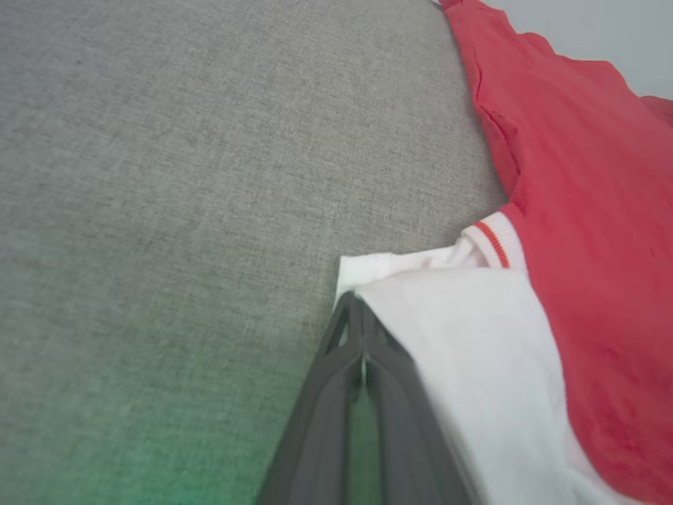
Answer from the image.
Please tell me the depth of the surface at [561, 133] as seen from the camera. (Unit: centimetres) 15.9 centimetres
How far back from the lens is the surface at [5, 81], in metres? 0.119 metres
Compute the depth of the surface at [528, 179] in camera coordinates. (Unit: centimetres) 13.2 centimetres
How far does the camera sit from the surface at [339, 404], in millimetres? 65 millimetres
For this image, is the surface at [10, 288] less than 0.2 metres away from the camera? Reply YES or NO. YES
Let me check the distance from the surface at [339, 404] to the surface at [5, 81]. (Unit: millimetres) 154 millimetres
